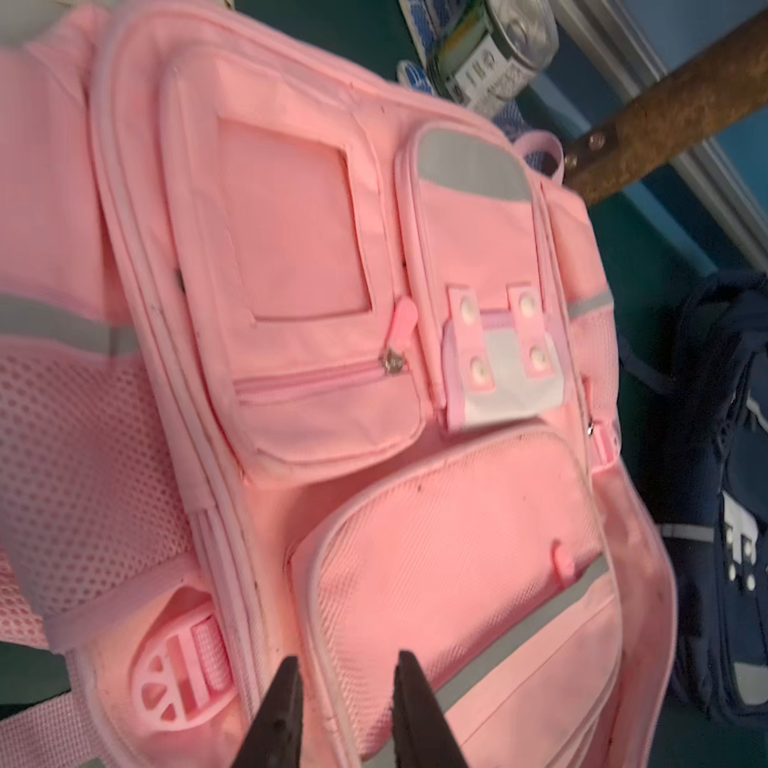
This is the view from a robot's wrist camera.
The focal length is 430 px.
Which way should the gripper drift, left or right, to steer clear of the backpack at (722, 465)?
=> Left.
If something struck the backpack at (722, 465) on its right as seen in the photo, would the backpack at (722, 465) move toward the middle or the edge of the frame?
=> The middle.
